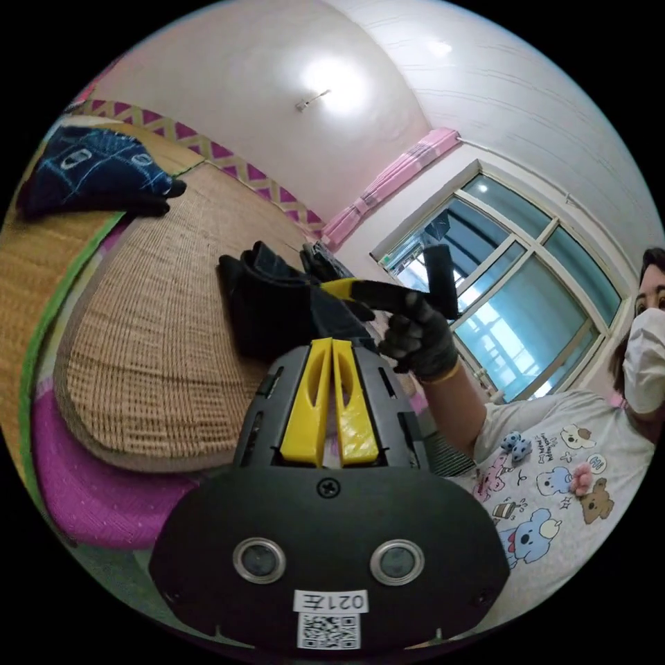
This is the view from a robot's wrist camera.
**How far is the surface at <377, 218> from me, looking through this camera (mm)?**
Close to 1938 mm.

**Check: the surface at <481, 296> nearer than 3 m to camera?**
yep

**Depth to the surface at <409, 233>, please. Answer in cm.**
Estimated at 187.0 cm.

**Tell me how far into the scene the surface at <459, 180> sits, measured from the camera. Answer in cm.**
Somewhere near 145.6 cm.

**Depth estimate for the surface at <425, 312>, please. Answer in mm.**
Looks like 235 mm.

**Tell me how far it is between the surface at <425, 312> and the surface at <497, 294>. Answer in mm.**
About 1785 mm.

